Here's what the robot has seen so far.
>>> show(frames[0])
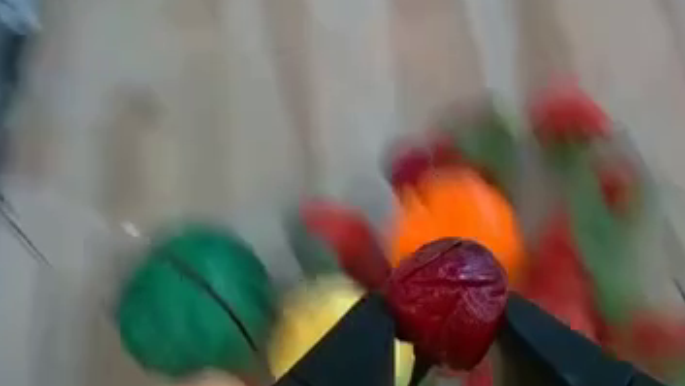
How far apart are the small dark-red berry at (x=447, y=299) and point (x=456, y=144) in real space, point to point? 17.1 cm
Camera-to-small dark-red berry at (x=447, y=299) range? 9.6 cm
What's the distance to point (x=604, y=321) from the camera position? 20.5 cm
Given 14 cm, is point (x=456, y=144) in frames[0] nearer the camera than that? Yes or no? no
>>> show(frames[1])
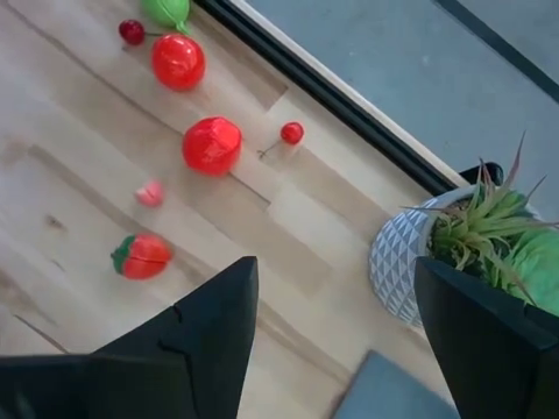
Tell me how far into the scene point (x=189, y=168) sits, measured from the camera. 40.8 cm
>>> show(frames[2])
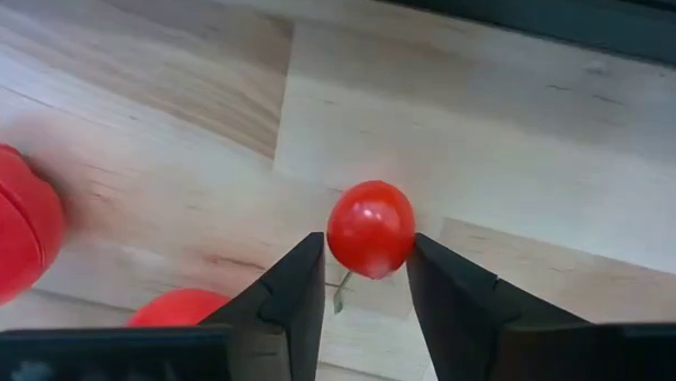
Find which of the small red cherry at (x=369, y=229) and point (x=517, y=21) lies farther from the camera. the small red cherry at (x=369, y=229)
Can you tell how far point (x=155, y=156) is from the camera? 11.8 cm
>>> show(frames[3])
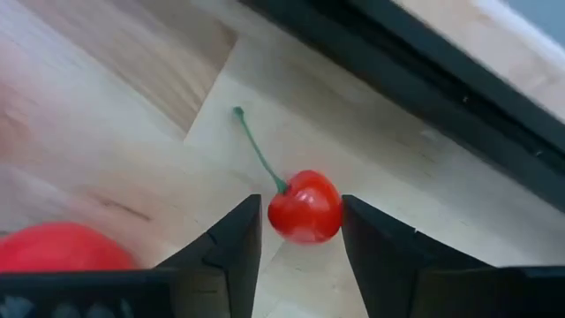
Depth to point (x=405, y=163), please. 11.0 cm
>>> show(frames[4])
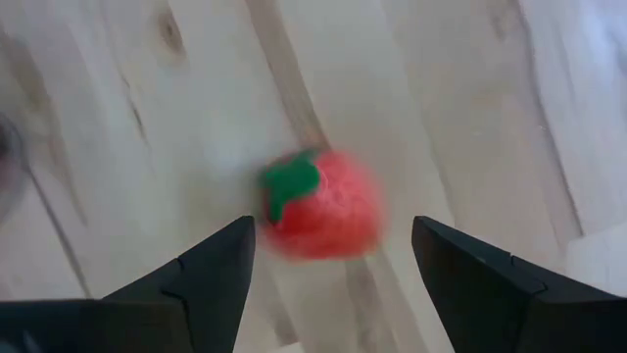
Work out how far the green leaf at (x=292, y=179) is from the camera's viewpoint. 12.1 cm
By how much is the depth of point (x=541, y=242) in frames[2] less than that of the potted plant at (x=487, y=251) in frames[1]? 14.4 cm
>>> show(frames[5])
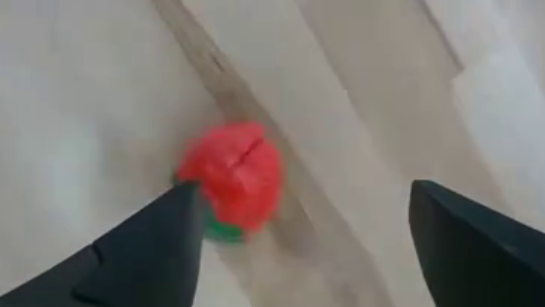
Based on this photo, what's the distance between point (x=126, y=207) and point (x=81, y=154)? 3.0 cm
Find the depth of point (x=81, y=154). 21.0 cm
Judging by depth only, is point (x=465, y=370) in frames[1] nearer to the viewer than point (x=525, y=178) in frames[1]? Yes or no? yes
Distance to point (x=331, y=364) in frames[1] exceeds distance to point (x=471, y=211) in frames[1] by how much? 12.4 cm
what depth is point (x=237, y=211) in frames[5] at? 19.5 cm
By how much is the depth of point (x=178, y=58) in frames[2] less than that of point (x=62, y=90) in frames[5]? 10.4 cm
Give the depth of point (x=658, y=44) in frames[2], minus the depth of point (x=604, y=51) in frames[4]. -7.0 cm
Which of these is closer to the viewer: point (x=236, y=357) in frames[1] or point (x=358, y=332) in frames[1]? point (x=236, y=357) in frames[1]
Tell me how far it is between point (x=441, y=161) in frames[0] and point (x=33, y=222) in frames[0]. 22.5 cm
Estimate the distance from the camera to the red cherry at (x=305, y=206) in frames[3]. 9.0 cm
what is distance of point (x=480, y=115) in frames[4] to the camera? 14.5 cm
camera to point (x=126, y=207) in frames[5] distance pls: 21.5 cm
